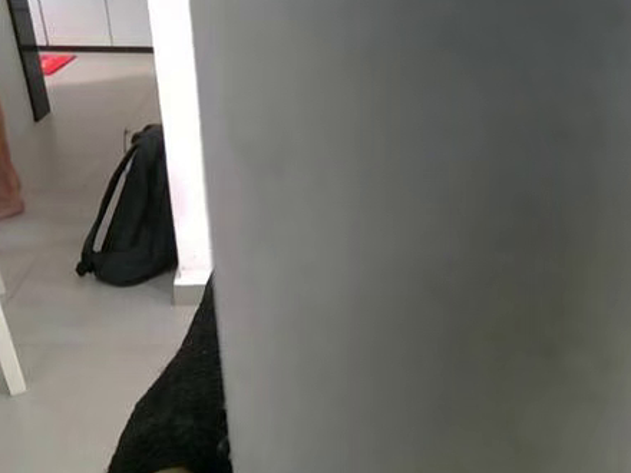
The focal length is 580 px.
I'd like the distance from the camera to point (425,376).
0.053m

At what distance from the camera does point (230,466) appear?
0.066m

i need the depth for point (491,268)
0.049m

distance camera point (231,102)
0.051m

